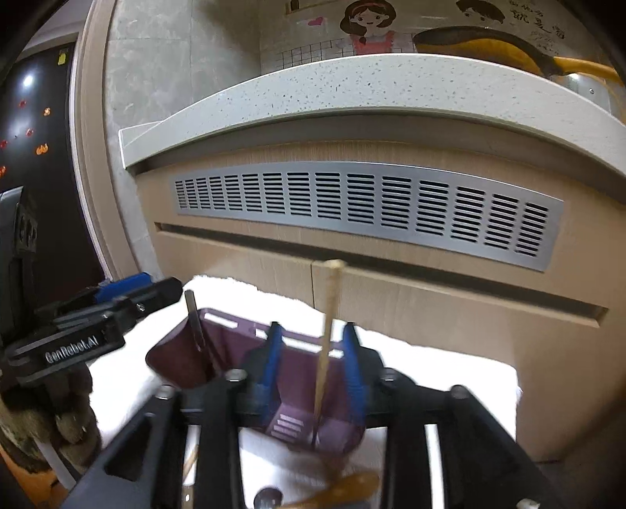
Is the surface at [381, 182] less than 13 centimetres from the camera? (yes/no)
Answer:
no
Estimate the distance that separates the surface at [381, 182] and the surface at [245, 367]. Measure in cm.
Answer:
21.0 centimetres
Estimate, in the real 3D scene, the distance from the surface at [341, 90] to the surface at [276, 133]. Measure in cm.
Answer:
10.4 centimetres
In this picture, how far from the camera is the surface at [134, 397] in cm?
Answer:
22.7 centimetres
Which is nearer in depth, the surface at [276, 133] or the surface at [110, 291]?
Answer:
the surface at [110, 291]
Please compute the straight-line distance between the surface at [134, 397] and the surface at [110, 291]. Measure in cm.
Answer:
19.1 centimetres
